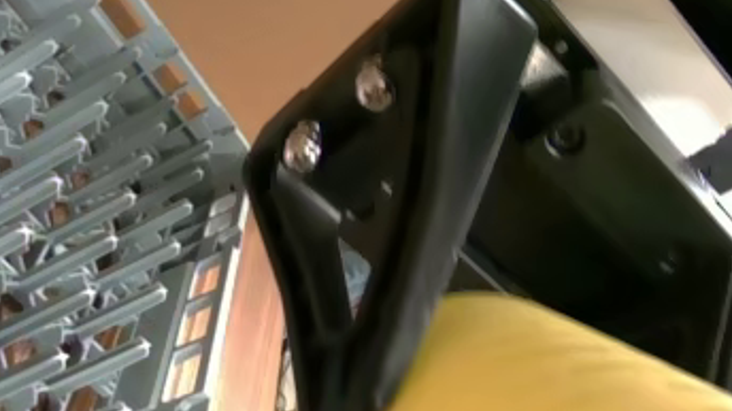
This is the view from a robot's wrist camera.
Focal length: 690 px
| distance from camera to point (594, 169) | 14.4 centimeters. |
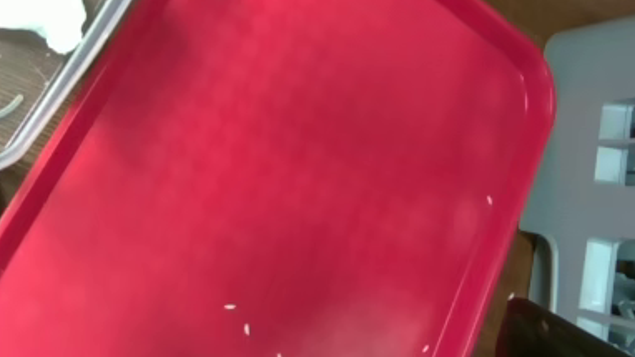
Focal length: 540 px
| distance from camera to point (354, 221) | 36.3 centimeters. |
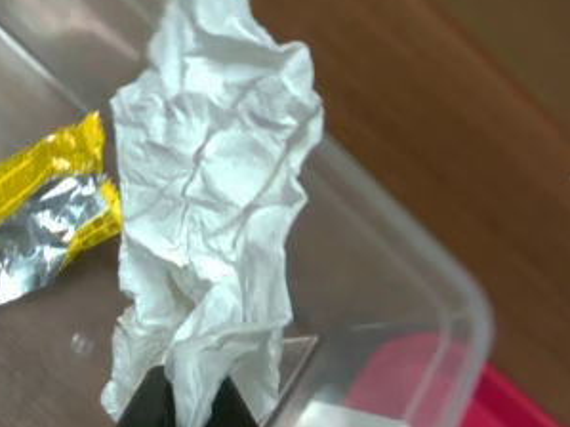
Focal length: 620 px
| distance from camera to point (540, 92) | 39.4 centimeters. |
